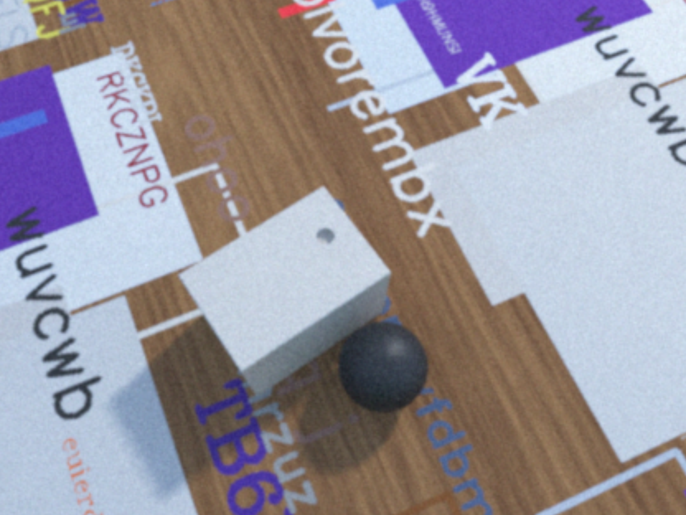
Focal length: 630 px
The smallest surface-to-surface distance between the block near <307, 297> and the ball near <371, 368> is 0.6cm.
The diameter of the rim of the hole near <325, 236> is 0.8cm.
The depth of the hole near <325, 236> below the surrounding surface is 0.4cm.
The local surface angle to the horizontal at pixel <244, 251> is 0°.
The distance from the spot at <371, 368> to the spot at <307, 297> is 4.2cm.
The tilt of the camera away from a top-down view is 23°.
